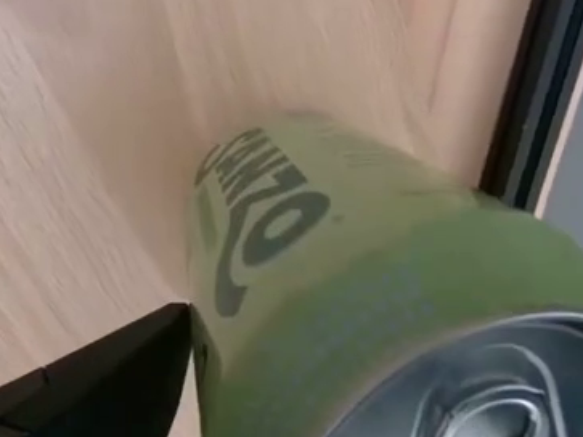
how much further is the spot at (468, 0) than the spot at (334, 334) from the cam
No need to be exact.
About 15 cm
How far from the camera would you say the spot at (55, 235) is? No need to be exact.
About 16 cm
From the camera, how far is the spot at (444, 299)? No need to be exact.
About 6 cm
The spot at (405, 230) closer than 10 cm to the lens? Yes or no?
Yes
How far apart are the spot at (477, 294) and the spot at (55, 235) in real space, point to point? No need to be exact.
About 14 cm
I'd like to know the distance between the spot at (468, 0) and the spot at (405, 230). No need to be exact.
About 18 cm
Camera distance of the spot at (477, 294)? No need to be exact.
About 6 cm
Tell me if the spot at (66, 405) is nearer to the camera than 3.1 cm. Yes or no?
No
